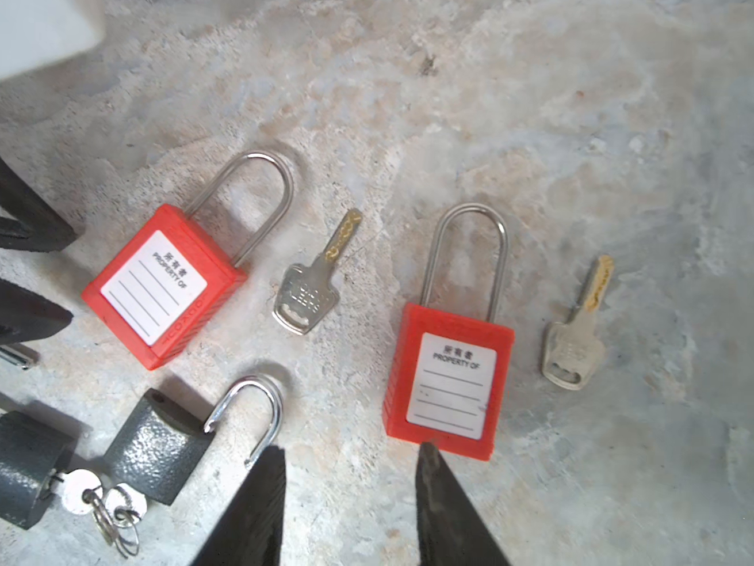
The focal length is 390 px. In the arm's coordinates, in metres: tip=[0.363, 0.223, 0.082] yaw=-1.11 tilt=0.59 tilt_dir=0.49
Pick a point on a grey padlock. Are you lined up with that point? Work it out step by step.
Grey padlock: at (161, 449)
Where the gripper would land: (340, 397)
Offset right in the picture ≈ -0.068 m
Offset up in the picture ≈ -0.015 m
Picture right, in the arm's axes = (cos(yaw), sin(yaw)) = (cos(-1.11), sin(-1.11)) = (0.445, -0.896)
Picture up, in the arm's axes = (-sin(yaw), cos(yaw)) = (0.896, 0.445)
Move = offset right × picture right + offset up × picture up = -0.068 × (0.445, -0.896) + (-0.015) × (0.896, 0.445) = (-0.044, 0.054) m
New position = tip + move = (0.363, 0.223) + (-0.044, 0.054) = (0.319, 0.277) m
Length of the move = √((-0.044)² + 0.054²) = 0.070 m
Lined up (within 0.02 m)? 0.070 ≥ 0.02, so no
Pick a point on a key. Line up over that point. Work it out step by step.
Key: at (316, 281)
Where the gripper would land: (340, 397)
Offset right in the picture ≈ -0.010 m
Offset up in the picture ≈ 0.044 m
Picture right, in the arm's axes = (cos(yaw), sin(yaw)) = (cos(-1.11), sin(-1.11)) = (0.445, -0.896)
Picture up, in the arm's axes = (-sin(yaw), cos(yaw)) = (0.896, 0.445)
Move = offset right × picture right + offset up × picture up = -0.010 × (0.445, -0.896) + 0.044 × (0.896, 0.445) = (0.035, 0.029) m
New position = tip + move = (0.363, 0.223) + (0.035, 0.029) = (0.398, 0.252) m
Length of the move = √(0.035² + 0.029²) = 0.045 m
Lined up before moving (within 0.02 m)? 0.045 ≥ 0.02, so no
